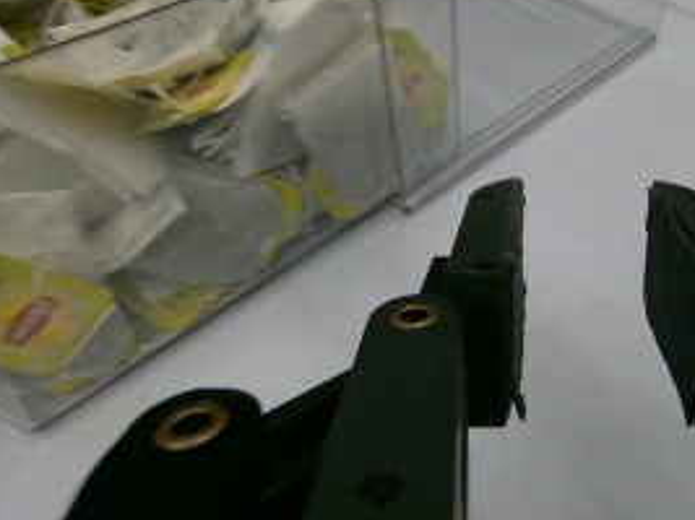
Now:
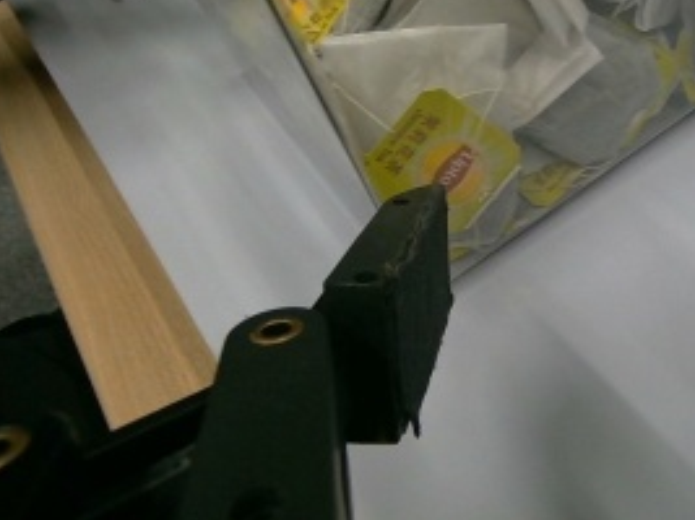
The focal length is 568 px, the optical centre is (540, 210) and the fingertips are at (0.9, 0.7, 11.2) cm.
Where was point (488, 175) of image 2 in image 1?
[76, 318]
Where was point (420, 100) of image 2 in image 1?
out of view
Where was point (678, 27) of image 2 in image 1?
[305, 162]
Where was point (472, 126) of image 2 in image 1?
[45, 279]
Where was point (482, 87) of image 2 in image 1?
[48, 245]
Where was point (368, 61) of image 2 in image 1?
out of view
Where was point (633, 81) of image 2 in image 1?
[249, 216]
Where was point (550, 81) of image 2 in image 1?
[136, 231]
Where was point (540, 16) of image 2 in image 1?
[100, 183]
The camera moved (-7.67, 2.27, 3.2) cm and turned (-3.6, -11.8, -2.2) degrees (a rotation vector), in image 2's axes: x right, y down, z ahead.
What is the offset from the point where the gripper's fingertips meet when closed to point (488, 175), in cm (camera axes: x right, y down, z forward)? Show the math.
In image 1: (76, 318)
Lens distortion: small
Without the rotation = (76, 318) rotated by (3.6, 11.8, 2.2) degrees = (245, 257)
Parallax in x = 245 - 488 = -243 px
Pixels from centre = 245 - 540 = -295 px
Depth = (focal length · move right - pixels from centre · move ahead) / parallax = (568 · (-7.67) - (-295) · 3.2) / (-243) = (-4356.56 - (-944)) / (-243) = -3412.56 / (-243) = 14.0 cm
Right of the camera = (x - centre x) · depth / focal length = (488 - 540) · 14.0 / 568 = -1.3 cm
Down from the camera = (y - centre y) · depth / focal length = (175 - 210) · 14.0 / 568 = -0.9 cm
Offset = (right, down, depth) - fingertips = (-1.3, -0.9, 14.0) - (0.9, 0.7, 11.2) = (-2.2, -1.6, 2.8) cm
If I closed now, would that point be between the fingertips? no
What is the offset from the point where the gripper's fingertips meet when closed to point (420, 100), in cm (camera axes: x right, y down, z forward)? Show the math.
In image 1: out of view, so can't triangulate
Depth by eye ≈ 12.3 cm
Right of the camera = (x - centre x) · depth / focal length = (420 - 540) · 12.3 / 568 = -2.6 cm
Down from the camera = (y - centre y) · depth / focal length = (100 - 210) · 12.3 / 568 = -2.4 cm
Offset = (right, down, depth) - fingertips = (-2.6, -2.4, 12.3) - (0.9, 0.7, 11.2) = (-3.5, -3.1, 1.1) cm
If I closed now, would that point be between the fingertips? no
